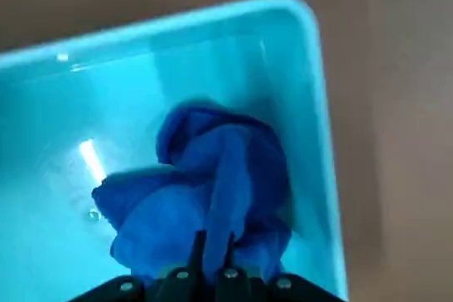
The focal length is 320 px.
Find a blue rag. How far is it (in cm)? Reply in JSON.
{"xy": [223, 187], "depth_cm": 15.6}
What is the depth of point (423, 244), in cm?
26.8
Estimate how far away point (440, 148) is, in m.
0.244
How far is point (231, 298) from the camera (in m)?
0.091
